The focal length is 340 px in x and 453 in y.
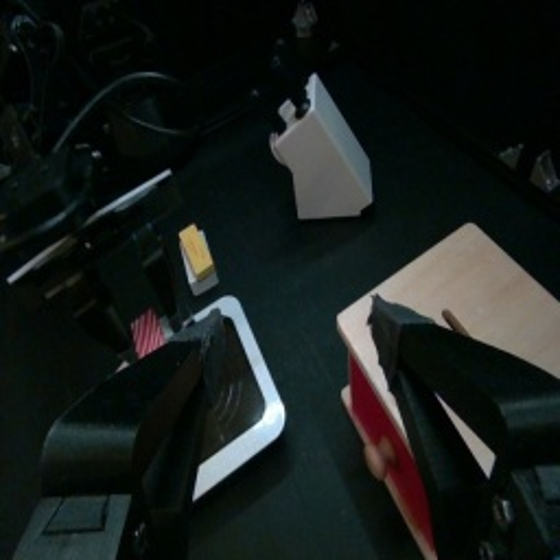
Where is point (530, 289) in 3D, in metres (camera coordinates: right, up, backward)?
(0.194, -0.007, -0.265)

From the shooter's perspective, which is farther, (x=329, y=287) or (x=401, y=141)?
(x=401, y=141)

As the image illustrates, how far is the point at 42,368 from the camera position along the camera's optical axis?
45.4 centimetres

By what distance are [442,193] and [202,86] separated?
0.506m

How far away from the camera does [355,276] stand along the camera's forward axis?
1.442 ft

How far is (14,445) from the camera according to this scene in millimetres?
401

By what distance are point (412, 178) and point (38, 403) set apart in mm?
558

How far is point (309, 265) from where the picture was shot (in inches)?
18.18

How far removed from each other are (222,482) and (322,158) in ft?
1.001

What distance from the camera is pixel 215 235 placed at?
525 mm

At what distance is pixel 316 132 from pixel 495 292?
0.244 meters

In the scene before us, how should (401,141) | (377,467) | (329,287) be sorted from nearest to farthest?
(377,467)
(329,287)
(401,141)

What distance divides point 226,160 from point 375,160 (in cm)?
26.1

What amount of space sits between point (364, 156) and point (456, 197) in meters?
0.135

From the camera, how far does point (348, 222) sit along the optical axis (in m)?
0.489

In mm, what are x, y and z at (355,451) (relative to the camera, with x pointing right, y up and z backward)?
(72, -126, -333)

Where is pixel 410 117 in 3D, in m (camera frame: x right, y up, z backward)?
(0.221, 0.208, -0.589)

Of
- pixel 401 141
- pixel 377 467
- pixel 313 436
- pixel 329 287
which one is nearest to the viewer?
pixel 377 467

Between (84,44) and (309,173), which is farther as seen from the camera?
(84,44)

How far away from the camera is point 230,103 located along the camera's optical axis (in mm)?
702

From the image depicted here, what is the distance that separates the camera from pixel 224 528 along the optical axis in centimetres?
31.7

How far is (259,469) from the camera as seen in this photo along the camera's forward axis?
0.339 metres

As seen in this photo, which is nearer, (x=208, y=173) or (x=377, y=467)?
(x=377, y=467)
